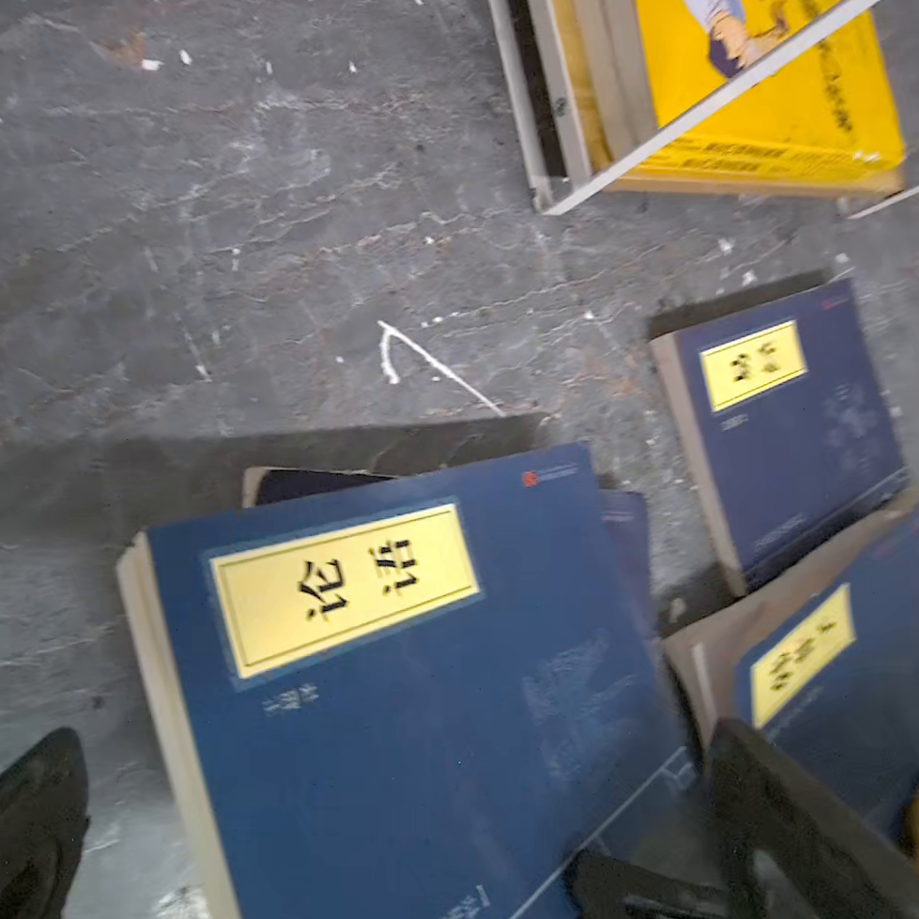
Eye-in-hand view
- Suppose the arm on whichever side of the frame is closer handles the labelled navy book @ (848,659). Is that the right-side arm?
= yes
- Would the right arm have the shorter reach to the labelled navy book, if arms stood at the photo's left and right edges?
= yes
